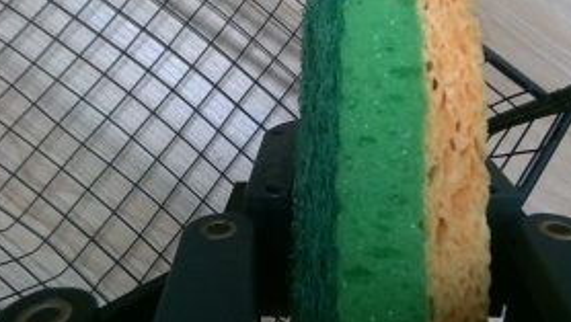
what is distance between the spot at (268, 224) and the spot at (85, 206)
[centimetres]
distance from the spot at (268, 224) to the spot at (85, 206) is roughly 12.7 centimeters
How far back from the lens is the spot at (567, 261) in centimetres?
The estimated depth of the spot at (567, 261) from the camera is 6.2 centimeters.
The spot at (559, 46) or the spot at (268, 224), farther from camera?
Of the pair the spot at (559, 46) and the spot at (268, 224), the one farther out is the spot at (559, 46).
The spot at (85, 206) — depth in centimetres?
Along the camera's viewing axis, the spot at (85, 206) is 18.2 centimeters out.
Work out how far the spot at (33, 72) is from the camera's viewpoint. [centimetres]
Looking through the camera, the spot at (33, 72) is about 18.8 centimeters away.
What is the depth value of the spot at (163, 171) in centimetres?
The spot at (163, 171) has a depth from the camera of 18.4 centimeters.
Tell me the distance between the camera and the spot at (15, 238). [centimetres]
Measured from the camera, the spot at (15, 238) is 18.1 centimeters away.
